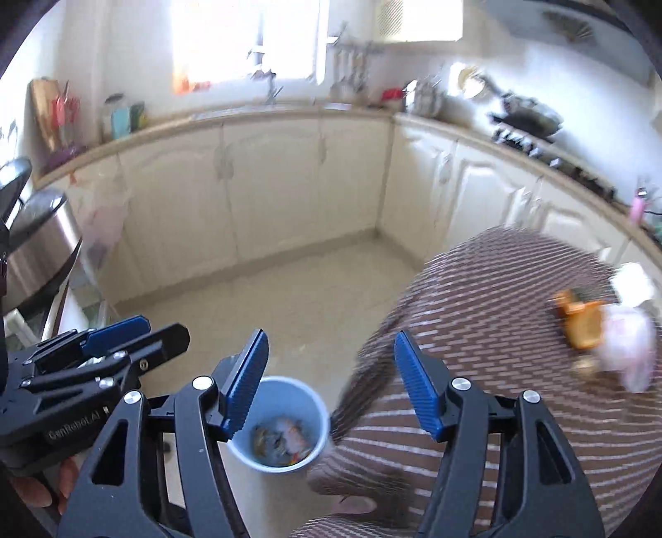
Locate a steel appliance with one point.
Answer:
(37, 244)

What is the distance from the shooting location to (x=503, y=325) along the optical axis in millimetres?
174

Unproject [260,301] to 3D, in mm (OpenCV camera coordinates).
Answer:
(-325, 148, 1146)

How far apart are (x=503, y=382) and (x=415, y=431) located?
0.071 meters

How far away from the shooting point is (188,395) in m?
0.064

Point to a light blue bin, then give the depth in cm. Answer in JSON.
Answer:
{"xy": [286, 422], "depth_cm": 66.5}

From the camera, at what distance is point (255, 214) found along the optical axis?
1.113 m

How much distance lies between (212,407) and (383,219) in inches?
60.55

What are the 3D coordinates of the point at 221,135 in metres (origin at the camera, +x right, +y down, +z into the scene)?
(-0.420, -0.518, 0.821)

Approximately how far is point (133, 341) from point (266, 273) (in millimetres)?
1227

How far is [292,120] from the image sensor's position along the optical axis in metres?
0.929

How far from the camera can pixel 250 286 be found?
1.222m

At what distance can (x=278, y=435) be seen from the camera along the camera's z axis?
633mm

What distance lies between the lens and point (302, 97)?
4.519 ft

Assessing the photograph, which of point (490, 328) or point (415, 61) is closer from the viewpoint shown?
point (490, 328)

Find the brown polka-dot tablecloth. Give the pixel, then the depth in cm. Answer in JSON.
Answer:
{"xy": [476, 331], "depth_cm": 17.0}

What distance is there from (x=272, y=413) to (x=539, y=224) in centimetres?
111.0

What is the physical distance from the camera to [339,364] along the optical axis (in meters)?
0.920

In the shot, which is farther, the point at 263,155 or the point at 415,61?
the point at 415,61

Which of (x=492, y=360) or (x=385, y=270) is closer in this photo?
(x=492, y=360)
